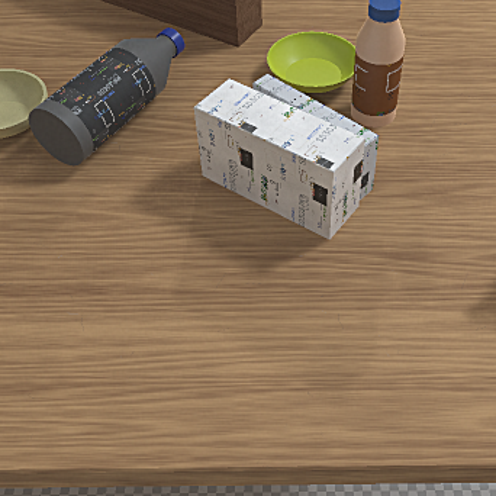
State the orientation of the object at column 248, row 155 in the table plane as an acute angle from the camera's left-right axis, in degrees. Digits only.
37
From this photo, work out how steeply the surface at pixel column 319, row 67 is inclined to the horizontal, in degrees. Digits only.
0
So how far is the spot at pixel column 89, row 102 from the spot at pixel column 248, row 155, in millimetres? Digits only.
171
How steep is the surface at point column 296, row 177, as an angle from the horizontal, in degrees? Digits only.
90
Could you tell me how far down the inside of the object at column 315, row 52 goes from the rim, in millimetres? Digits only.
22
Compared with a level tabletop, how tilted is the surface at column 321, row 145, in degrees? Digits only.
0
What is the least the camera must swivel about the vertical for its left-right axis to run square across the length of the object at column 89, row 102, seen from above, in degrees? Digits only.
35
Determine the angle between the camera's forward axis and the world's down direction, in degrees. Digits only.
41
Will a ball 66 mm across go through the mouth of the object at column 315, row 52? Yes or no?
Yes.
